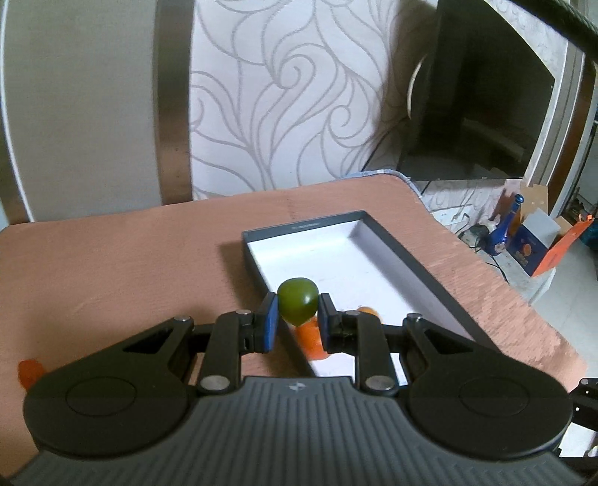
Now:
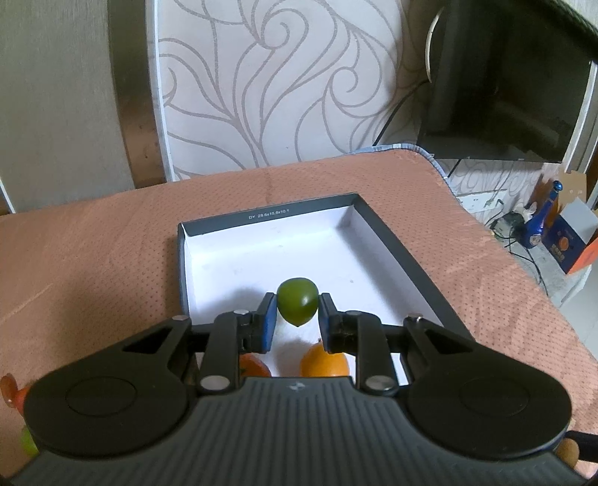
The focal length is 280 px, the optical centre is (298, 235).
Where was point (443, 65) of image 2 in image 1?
[421, 105]
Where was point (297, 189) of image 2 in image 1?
[312, 208]
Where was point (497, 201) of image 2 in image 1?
[463, 215]
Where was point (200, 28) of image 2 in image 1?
[228, 65]
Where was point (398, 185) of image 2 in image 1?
[386, 204]
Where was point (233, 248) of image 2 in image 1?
[280, 252]
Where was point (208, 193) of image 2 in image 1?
[242, 210]
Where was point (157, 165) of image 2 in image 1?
[186, 185]
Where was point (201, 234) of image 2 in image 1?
[259, 240]
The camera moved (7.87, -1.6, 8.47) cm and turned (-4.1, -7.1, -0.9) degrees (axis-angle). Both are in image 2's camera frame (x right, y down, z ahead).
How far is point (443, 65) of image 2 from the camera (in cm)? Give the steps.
Same point in image 1: (421, 105)
Lens distortion: too large to triangulate
Estimated depth ≈ 37.0 cm
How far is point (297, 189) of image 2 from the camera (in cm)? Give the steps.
Same point in image 1: (312, 208)
Lens distortion: small
With the camera's turn undone = (312, 208) rotated by (4.1, 7.1, 0.9) degrees = (348, 188)
Parallax in x = 348 - 297 = 51 px
Pixels from centre = 348 - 298 = 50 px
Depth = (focal length * move right - pixels from centre * move ahead) / parallax = (280 * 7.87 - 50 * 8.47) / 51 = (2203.6 - 423.5) / 51 = 1780.1 / 51 = 34.9 cm
